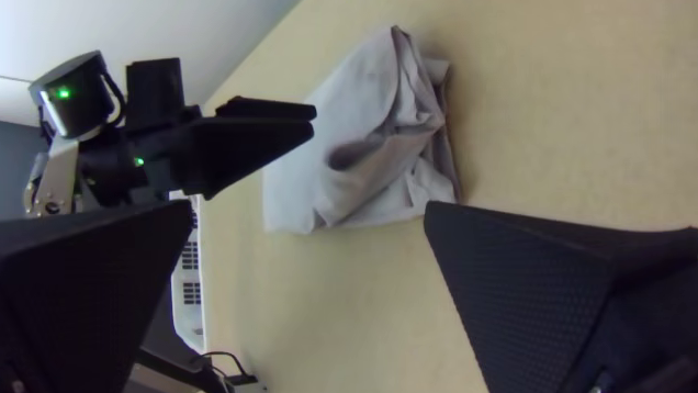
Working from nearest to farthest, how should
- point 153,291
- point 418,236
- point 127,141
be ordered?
1. point 153,291
2. point 127,141
3. point 418,236

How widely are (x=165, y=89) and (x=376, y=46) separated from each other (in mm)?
199

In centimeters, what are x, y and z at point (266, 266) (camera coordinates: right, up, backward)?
(-13.9, -12.4, -63.5)

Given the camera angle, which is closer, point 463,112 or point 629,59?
point 629,59

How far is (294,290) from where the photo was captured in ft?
1.835

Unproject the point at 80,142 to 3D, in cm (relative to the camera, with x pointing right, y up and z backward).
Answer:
(-21.6, 3.4, -24.8)

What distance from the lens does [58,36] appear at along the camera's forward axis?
707 millimetres

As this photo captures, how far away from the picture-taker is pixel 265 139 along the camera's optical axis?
0.259 metres

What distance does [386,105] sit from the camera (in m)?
0.336

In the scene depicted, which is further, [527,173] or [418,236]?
[418,236]

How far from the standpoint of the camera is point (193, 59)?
3.080 ft

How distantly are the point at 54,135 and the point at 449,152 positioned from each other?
34.7 centimetres

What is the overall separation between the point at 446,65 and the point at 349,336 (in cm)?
33.5

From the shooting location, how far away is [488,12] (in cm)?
30.1

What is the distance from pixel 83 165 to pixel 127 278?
25.6cm

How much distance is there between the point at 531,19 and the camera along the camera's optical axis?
0.269 m

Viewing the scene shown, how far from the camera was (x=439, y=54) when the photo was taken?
1.156ft

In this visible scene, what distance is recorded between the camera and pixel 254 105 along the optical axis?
31.4 cm

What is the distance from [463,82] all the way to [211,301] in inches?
30.83

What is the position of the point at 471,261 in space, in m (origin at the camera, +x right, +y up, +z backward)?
(0.030, -0.017, -0.090)

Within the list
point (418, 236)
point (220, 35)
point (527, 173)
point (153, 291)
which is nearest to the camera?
point (153, 291)

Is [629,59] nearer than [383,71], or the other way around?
[629,59]

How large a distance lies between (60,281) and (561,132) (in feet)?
1.005
